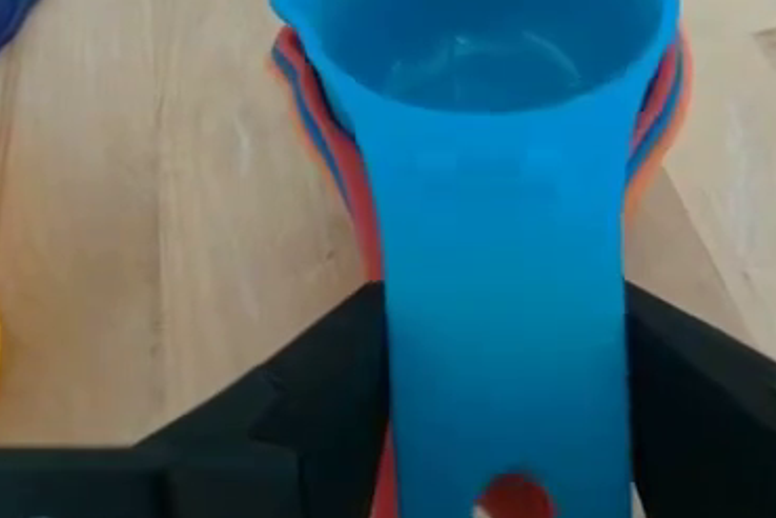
Operator: Along the approach axis only, how far from the fingertips to the light blue measuring cup at (474, 41)?
Robot: Roughly 4.7 cm
Operator: Guess how far the stacked handles at (499, 420) is from the lens.
Robot: Roughly 8.5 cm
Operator: In the image from the wrist camera, what shift lines the gripper up on the light blue measuring cup at (474, 41)?
Robot: 0.1 cm left, 3.5 cm up
